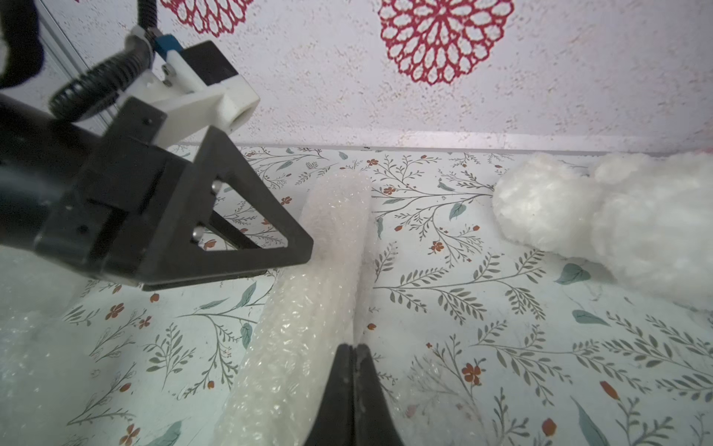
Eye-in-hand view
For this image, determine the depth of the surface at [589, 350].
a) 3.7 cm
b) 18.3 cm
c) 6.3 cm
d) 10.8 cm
b

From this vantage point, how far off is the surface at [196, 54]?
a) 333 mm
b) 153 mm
b

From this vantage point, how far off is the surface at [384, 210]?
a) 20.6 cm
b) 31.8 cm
b

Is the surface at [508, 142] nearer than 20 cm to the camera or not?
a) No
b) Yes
a

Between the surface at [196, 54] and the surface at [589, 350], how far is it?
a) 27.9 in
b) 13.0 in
b

